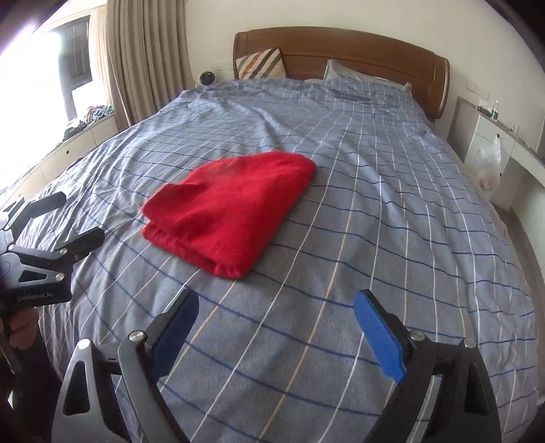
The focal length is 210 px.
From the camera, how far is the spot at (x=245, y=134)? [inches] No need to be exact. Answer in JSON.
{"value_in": 21}

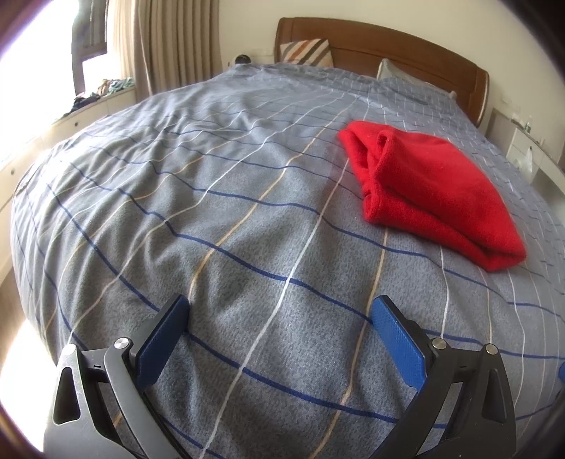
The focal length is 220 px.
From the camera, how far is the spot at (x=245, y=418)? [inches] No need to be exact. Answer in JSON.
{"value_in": 3}

